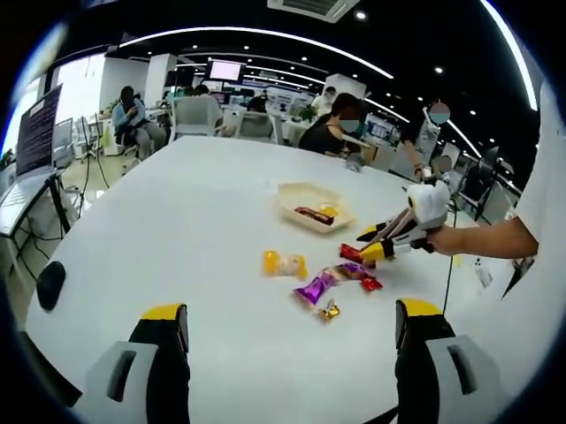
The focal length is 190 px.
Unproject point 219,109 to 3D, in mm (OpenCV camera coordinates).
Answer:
(-714, -1126, 1631)

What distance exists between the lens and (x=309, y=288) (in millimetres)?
262

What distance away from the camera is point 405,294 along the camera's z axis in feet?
0.98

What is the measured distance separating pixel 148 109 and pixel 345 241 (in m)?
4.15

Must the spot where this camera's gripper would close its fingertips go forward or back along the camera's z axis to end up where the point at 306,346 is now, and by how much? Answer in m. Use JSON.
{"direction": "forward", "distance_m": 0.072}

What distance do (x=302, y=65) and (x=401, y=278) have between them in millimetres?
6116

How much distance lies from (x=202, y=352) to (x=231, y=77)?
3.01 m

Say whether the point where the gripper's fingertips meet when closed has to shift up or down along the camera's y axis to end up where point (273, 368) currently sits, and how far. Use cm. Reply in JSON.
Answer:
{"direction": "down", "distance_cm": 12.6}

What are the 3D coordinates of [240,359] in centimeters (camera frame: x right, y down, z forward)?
(-5.6, 16.5, 16.5)

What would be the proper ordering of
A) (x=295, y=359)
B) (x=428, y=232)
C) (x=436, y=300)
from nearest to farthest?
(x=295, y=359) → (x=428, y=232) → (x=436, y=300)

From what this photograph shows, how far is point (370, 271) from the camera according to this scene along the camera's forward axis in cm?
31.8

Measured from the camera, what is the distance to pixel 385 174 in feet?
3.77

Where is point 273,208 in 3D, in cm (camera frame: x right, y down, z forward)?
(-3.5, -2.2, 45.7)

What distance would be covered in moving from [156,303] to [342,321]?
0.27 m

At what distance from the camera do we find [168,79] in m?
2.32

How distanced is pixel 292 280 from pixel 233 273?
3.70 inches

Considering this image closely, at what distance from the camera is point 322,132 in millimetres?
1093

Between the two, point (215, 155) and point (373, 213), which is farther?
point (215, 155)

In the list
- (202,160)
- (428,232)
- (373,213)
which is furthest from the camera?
(202,160)

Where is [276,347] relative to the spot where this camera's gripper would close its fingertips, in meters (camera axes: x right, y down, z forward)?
(-0.012, 0.110, 0.065)

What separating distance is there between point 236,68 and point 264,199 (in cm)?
272.6

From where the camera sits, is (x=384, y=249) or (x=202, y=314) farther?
(x=384, y=249)

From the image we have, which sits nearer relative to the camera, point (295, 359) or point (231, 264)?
point (295, 359)

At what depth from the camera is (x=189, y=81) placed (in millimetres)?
2423

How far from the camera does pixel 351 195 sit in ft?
2.11

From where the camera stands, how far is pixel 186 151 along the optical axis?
686 mm

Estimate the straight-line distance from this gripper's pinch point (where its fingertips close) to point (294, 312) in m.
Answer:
0.14
